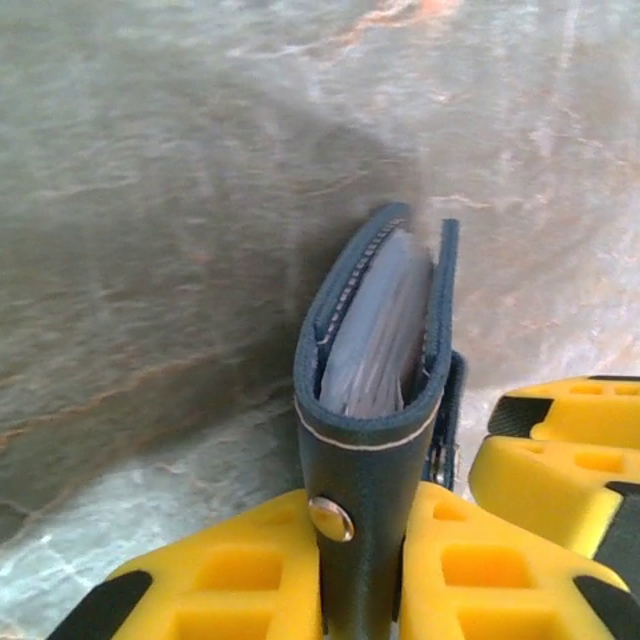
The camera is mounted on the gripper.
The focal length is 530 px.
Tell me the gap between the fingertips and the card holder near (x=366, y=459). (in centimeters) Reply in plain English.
The gap is 4.0 centimetres.
